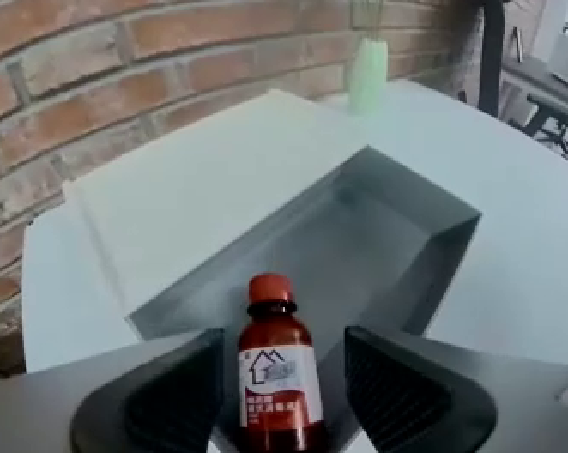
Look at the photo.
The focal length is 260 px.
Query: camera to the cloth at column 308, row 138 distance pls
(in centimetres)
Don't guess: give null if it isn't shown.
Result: null
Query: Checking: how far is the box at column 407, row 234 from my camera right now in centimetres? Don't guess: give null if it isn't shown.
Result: 23.3
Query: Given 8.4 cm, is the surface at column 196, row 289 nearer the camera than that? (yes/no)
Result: no
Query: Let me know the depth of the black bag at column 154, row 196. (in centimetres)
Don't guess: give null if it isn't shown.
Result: null
